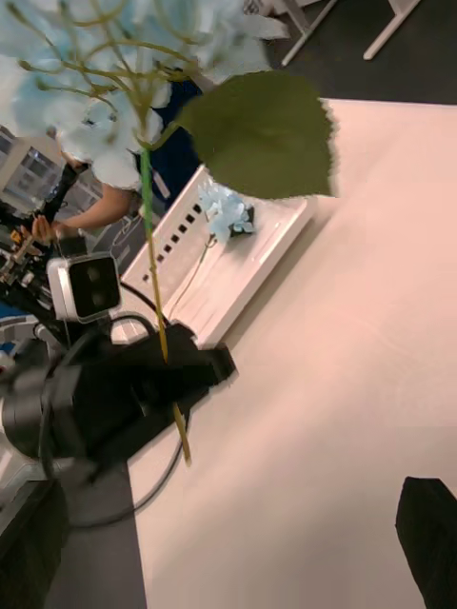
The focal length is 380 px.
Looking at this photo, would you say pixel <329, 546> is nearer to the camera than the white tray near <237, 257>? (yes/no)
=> yes
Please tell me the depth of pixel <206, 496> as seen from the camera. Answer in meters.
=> 0.471 meters from the camera.
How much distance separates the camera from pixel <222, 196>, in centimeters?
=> Roughly 70.2 centimeters from the viewpoint.
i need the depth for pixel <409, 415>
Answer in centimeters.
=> Somewhere near 34.3 centimeters.
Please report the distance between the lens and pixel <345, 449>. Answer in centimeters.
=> Pixel <345, 449> sits about 37.1 centimeters away.
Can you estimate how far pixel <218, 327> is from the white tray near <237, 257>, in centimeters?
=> Around 16.7 centimeters.
